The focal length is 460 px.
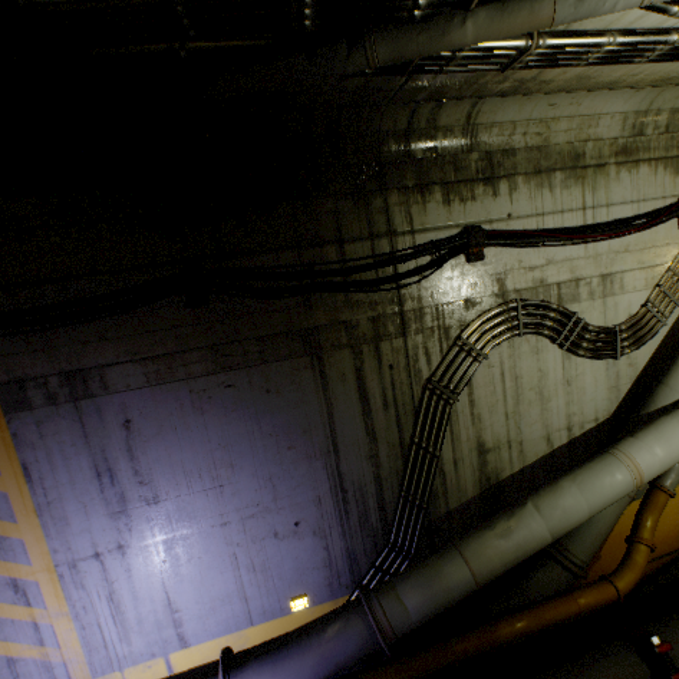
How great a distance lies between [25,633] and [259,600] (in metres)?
2.25

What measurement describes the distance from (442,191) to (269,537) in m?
4.26

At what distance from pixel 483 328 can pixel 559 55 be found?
8.79 ft

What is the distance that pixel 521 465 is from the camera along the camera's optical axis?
5.61 meters

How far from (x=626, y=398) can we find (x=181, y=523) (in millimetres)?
5676

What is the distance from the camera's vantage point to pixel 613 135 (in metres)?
5.30

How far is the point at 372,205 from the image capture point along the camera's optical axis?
487cm

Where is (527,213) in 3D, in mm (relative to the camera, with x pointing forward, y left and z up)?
(5218, -2189, 1453)

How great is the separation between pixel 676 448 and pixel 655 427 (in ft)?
0.96

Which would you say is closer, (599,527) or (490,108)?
(490,108)

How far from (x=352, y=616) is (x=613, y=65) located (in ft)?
17.6

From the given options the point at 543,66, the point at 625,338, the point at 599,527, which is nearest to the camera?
the point at 543,66

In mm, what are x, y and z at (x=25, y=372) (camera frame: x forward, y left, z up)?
(4451, 2848, -316)

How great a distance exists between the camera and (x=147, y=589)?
4892 millimetres

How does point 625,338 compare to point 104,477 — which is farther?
point 625,338

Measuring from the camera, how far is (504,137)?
16.5ft

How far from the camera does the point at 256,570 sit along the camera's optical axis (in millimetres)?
5095

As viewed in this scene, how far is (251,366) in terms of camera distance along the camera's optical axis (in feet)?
15.8

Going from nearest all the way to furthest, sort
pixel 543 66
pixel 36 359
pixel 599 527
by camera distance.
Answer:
pixel 543 66, pixel 36 359, pixel 599 527

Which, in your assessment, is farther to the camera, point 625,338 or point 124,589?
point 625,338

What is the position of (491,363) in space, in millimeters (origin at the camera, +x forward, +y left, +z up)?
(5358, -1836, -299)

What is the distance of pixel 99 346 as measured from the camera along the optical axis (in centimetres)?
454

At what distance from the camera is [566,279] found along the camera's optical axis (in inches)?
213
